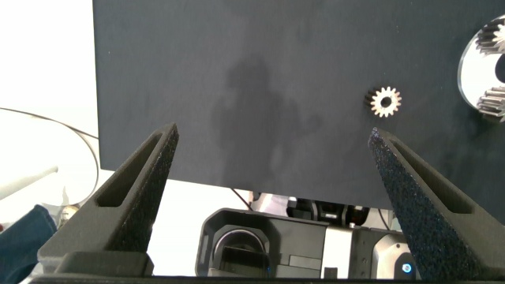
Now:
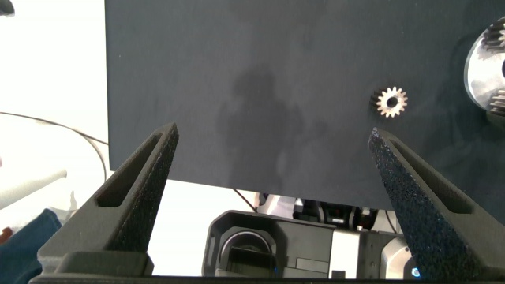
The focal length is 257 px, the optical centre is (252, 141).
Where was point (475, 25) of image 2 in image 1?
[469, 25]
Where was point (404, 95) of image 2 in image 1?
[398, 95]
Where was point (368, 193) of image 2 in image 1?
[362, 192]
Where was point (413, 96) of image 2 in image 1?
[407, 96]
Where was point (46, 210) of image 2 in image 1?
[37, 206]
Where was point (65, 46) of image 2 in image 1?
[54, 38]
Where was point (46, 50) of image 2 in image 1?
[34, 42]
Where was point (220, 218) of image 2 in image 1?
[213, 216]
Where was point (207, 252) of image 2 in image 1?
[200, 251]
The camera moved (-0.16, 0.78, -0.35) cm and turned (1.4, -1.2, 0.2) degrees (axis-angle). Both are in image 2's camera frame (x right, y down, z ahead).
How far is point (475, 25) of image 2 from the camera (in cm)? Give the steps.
Same point in image 1: (469, 25)
Lens distortion: small
With the camera's turn undone = (469, 25) rotated by (-1.4, 1.2, -0.2) degrees = (476, 30)
Disparity in y = 30 - 25 = 5 px, too small to triangulate
Estimated depth ≈ 34.4 cm
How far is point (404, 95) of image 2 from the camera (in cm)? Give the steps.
Same point in image 1: (398, 95)
Lens distortion: small
With the camera's turn undone = (398, 95) rotated by (-1.4, 1.2, -0.2) degrees = (404, 100)
Disparity in y = 100 - 95 = 5 px, too small to triangulate
Estimated depth ≈ 34.8 cm
